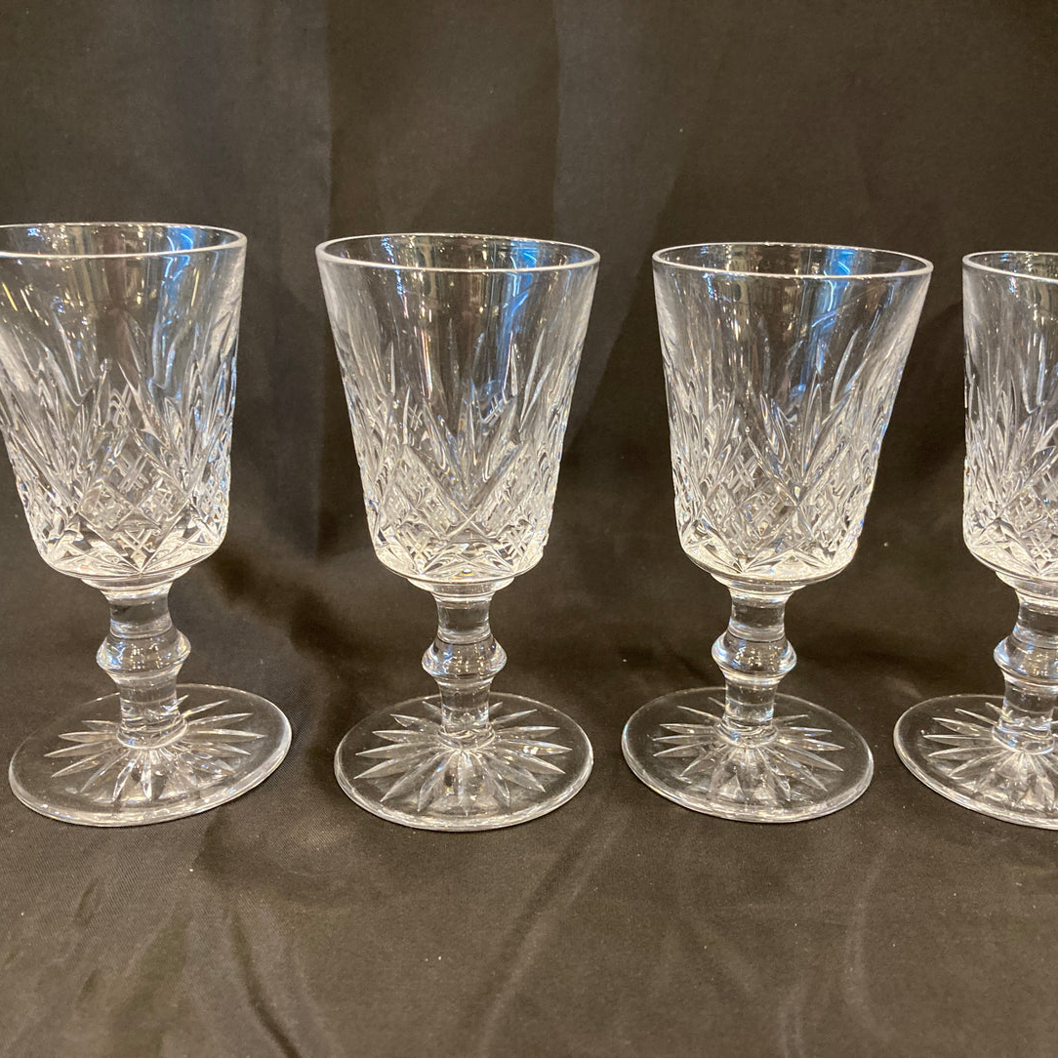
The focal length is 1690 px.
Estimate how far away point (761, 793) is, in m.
0.407
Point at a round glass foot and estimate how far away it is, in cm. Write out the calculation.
Position in the image: (148, 773)
Edge pixels: (14, 785), (290, 737)
Size in the image = √((290 − 14)² + (785 − 737)²) = 280 px
Real size ≈ 6.9 cm
Depth = focal length × real size ÷ size in the image = 1690 × 6.9 ÷ 280 = 41.6 cm
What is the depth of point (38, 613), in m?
0.491
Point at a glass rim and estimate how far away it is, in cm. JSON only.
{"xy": [87, 223], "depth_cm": 40.8}
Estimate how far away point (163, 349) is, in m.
0.379
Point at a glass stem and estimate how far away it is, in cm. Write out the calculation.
Position in the image: (144, 665)
Edge pixels: (138, 589), (151, 747)
Size in the image = √((151 − 138)² + (747 − 589)²) = 159 px
Real size ≈ 3.9 cm
Depth = focal length × real size ÷ size in the image = 1690 × 3.9 ÷ 159 = 41.5 cm
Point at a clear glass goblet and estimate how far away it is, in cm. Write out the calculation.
Position in the image: (120, 491)
Edge pixels: (87, 224), (158, 821)
Size in the image = √((158 − 87)² + (821 − 224)²) = 601 px
Real size ≈ 13.8 cm
Depth = focal length × real size ÷ size in the image = 1690 × 13.8 ÷ 601 = 38.8 cm
